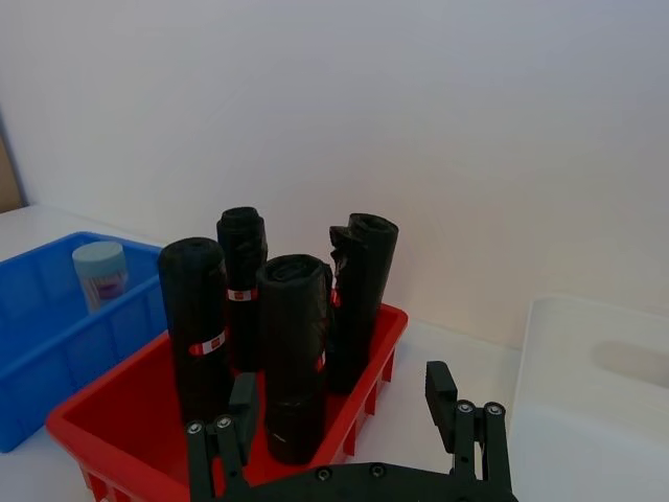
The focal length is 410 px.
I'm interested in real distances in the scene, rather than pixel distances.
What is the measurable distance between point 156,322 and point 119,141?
1.070 feet

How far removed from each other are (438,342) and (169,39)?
486 mm

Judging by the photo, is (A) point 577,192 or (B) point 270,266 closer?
(B) point 270,266

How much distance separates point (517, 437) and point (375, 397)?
12.3 centimetres

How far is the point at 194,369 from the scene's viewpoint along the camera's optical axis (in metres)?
0.307

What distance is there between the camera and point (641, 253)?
351 mm

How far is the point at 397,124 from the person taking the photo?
414mm

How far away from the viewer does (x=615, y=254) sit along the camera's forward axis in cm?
36.1

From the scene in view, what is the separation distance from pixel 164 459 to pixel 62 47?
58.9 cm

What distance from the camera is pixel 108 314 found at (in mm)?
373

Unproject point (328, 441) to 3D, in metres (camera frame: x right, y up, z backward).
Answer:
(-0.003, -0.123, -0.264)

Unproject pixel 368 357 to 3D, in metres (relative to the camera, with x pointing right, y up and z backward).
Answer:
(0.032, -0.096, -0.374)

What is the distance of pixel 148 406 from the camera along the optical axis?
331 mm

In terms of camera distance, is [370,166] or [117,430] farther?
[370,166]

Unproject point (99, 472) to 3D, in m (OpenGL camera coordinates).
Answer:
(-0.136, -0.128, -0.236)

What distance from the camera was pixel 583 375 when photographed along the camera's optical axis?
1.116ft

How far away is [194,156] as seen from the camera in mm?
560

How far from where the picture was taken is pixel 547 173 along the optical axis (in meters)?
0.364

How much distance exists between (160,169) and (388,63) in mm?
374

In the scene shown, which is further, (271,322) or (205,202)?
(205,202)

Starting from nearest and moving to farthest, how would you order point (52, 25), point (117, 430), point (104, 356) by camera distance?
1. point (117, 430)
2. point (104, 356)
3. point (52, 25)

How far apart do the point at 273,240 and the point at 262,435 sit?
27.7cm

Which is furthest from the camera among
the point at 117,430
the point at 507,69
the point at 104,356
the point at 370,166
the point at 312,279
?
the point at 370,166
